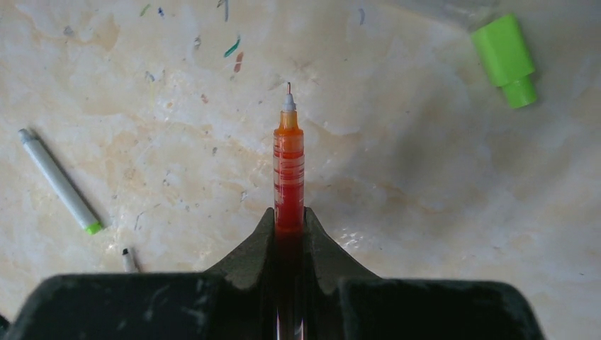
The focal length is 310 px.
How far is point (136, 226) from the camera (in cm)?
20.1
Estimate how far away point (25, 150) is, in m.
0.210
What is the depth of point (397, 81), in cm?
13.7
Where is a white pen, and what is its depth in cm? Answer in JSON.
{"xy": [88, 222], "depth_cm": 20.3}
